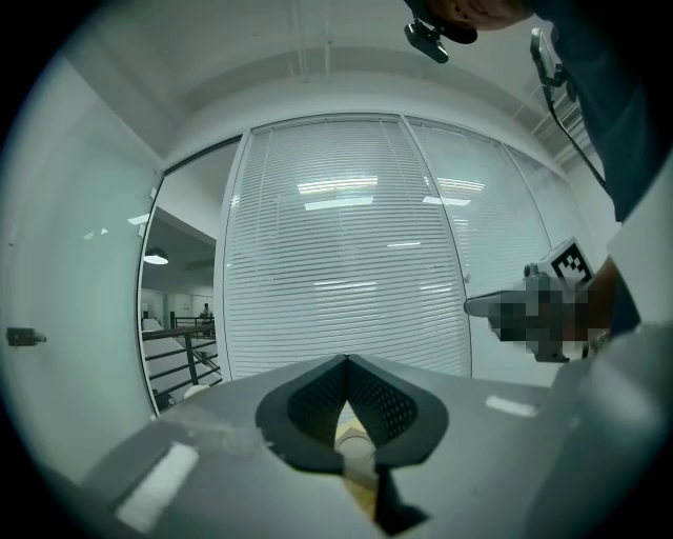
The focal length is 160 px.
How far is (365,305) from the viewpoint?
24.78 inches

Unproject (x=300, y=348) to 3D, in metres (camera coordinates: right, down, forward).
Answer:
(-0.158, 0.313, 0.590)

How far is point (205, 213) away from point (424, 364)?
8.543 feet

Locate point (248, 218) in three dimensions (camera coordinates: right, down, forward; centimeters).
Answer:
(-44.7, -26.1, 69.8)

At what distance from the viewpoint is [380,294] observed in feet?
2.098

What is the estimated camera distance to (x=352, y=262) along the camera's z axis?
2.177 feet

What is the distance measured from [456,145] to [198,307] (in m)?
6.232

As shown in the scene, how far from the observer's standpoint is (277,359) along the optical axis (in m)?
0.578

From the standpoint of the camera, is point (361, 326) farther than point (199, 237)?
No

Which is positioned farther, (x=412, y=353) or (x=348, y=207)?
(x=348, y=207)

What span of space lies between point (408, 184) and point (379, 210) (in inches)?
9.81

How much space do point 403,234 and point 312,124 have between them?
0.965 metres

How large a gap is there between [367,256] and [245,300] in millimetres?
562

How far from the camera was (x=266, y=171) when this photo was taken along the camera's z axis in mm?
758

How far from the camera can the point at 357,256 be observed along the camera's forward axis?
2.196 feet

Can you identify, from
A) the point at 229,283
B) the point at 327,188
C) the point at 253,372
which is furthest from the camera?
the point at 327,188

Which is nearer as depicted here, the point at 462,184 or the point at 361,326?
the point at 361,326

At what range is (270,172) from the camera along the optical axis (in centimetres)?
75.7

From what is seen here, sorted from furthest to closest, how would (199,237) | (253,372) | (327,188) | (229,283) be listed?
(199,237) → (327,188) → (229,283) → (253,372)

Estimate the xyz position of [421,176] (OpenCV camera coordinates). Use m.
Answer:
(0.461, -0.537, 0.759)

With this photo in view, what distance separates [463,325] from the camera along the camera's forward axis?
2.009 feet

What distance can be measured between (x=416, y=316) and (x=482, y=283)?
0.420 meters

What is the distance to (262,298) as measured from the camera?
2.055ft
